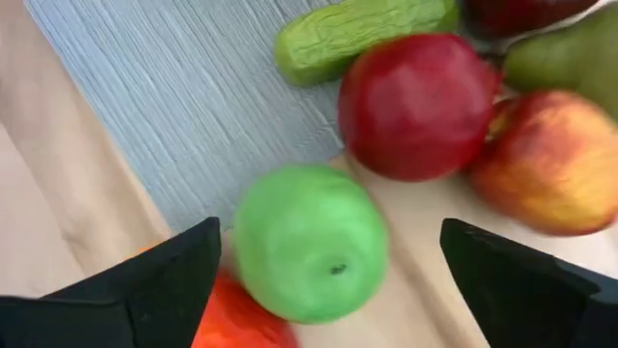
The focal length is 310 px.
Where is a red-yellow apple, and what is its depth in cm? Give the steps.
Location: (546, 159)
Edges: (522, 221), (600, 109)
Size in the image = √((600 − 522)² + (221 − 109)²) = 136 px
Physical size ≈ 7.0 cm
Distance = focal length × physical size / size in the image = 310 × 7.0 / 136 = 16.0 cm
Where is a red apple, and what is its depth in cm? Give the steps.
Location: (415, 106)
Edges: (341, 87), (488, 122)
Size in the image = √((488 − 341)² + (122 − 87)²) = 151 px
Physical size ≈ 7.6 cm
Distance = focal length × physical size / size in the image = 310 × 7.6 / 151 = 15.6 cm
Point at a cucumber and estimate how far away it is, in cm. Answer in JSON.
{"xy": [362, 35], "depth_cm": 17.8}
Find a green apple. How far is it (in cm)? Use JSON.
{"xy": [309, 241], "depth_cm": 13.7}
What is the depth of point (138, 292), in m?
0.060
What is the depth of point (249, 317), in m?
0.169
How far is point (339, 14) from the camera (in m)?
0.178
